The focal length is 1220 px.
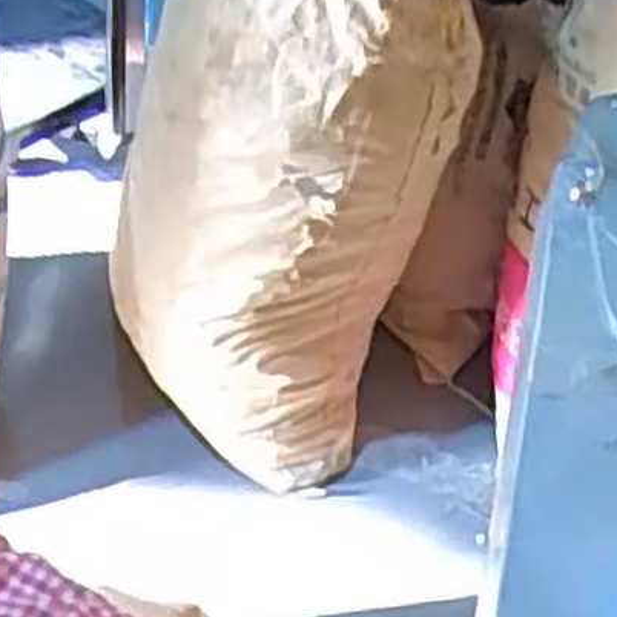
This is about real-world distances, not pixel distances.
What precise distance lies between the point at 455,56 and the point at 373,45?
0.10 meters

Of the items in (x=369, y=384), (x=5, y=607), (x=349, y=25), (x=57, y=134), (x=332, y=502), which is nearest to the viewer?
(x=5, y=607)

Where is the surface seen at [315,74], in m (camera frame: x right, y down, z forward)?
(0.006, -0.205, 1.071)

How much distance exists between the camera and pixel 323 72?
3.494 feet

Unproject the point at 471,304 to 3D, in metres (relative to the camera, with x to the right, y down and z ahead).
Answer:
(0.214, -0.005, 1.599)

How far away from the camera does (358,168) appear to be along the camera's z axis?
3.843 ft

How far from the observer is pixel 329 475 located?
1.44 m

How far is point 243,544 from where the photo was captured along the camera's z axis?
139.0 cm

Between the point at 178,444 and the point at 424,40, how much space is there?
562 mm

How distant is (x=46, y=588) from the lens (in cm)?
35.0

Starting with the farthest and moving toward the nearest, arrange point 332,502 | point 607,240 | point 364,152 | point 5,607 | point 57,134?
point 57,134 > point 332,502 > point 364,152 > point 607,240 > point 5,607

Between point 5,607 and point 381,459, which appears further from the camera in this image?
point 381,459

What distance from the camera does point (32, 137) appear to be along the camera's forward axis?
1.74 meters

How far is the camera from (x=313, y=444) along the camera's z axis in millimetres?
1399

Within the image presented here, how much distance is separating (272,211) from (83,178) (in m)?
0.58

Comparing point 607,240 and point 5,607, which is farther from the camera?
point 607,240

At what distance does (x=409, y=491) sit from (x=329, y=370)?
18.9 centimetres

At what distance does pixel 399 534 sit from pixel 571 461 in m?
0.97

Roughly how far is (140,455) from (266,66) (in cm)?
50.6

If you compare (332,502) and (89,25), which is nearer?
(332,502)

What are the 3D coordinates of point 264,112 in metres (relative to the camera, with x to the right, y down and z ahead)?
(-0.040, -0.179, 1.118)

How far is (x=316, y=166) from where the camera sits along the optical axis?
1136 millimetres

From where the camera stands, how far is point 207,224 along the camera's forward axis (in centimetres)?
123.8
